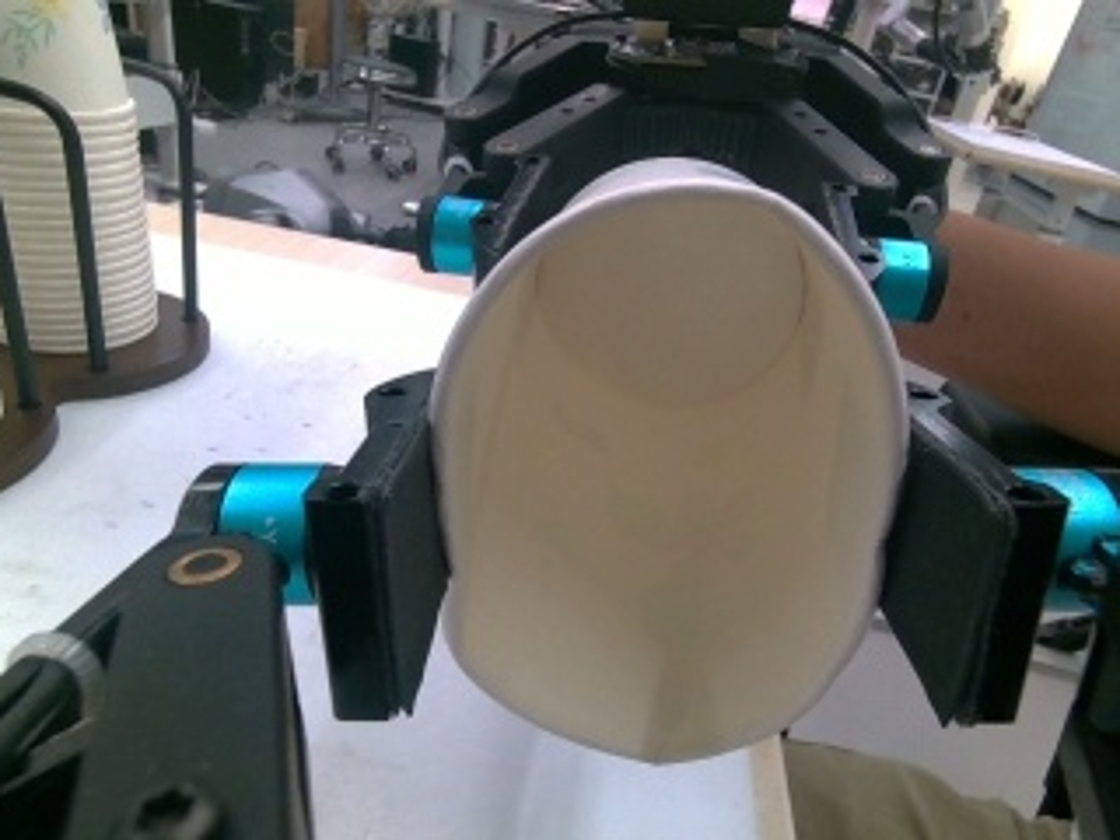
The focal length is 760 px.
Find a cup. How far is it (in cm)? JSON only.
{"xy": [670, 397], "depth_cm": 12.1}
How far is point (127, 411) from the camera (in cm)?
33.4
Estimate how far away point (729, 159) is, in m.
0.180
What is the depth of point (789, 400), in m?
0.107
